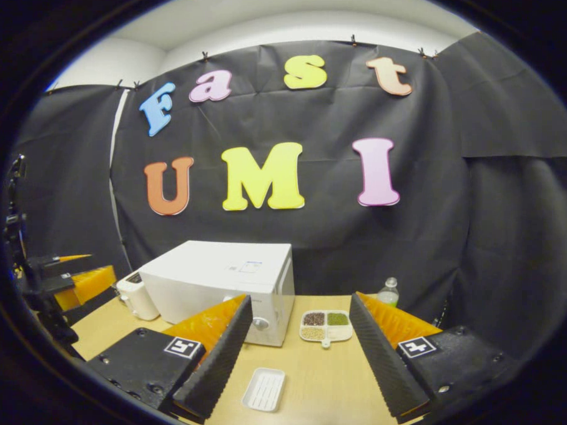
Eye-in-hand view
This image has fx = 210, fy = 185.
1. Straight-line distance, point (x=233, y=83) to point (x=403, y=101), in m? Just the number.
0.786
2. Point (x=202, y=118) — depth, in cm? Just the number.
81.8
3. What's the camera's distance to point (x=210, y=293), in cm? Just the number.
41.6
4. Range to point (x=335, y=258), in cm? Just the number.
79.1
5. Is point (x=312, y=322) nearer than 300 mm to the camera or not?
no
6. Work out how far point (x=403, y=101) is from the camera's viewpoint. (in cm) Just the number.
61.8
